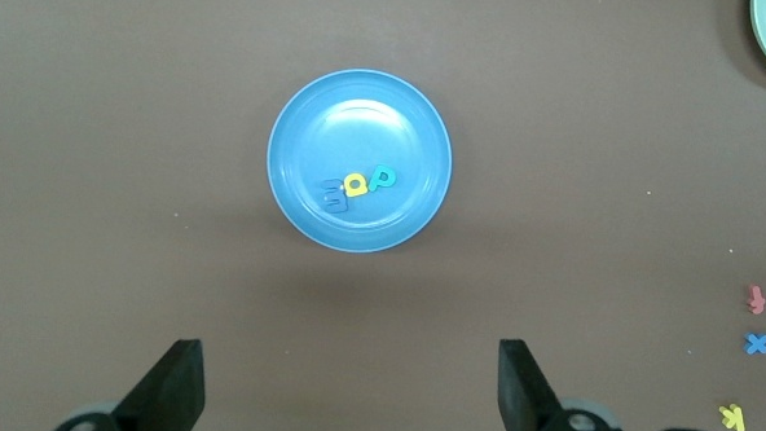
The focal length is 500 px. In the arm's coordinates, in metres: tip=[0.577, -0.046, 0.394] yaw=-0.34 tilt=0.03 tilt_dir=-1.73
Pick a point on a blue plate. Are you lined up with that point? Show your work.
Blue plate: at (359, 145)
Where the gripper would land: (373, 177)
Gap right in the picture ~ -0.016 m
Gap up in the picture ~ 0.035 m
Picture right, in the arm's axes = (cos(yaw), sin(yaw)) = (cos(-0.34), sin(-0.34)) = (0.943, -0.333)
Picture up, in the arm's axes = (-sin(yaw), cos(yaw)) = (0.333, 0.943)
Move = gap right * picture right + gap up * picture up = -0.016 * (0.943, -0.333) + 0.035 * (0.333, 0.943) = (-0.003, 0.038) m
New position = tip + move = (0.577, -0.046) + (-0.003, 0.038) = (0.574, -0.008) m
Distance to move = sqrt((-0.003)**2 + 0.038**2) = 0.038 m
Lined up (within 0.02 m)? 0.038 >= 0.02, so no
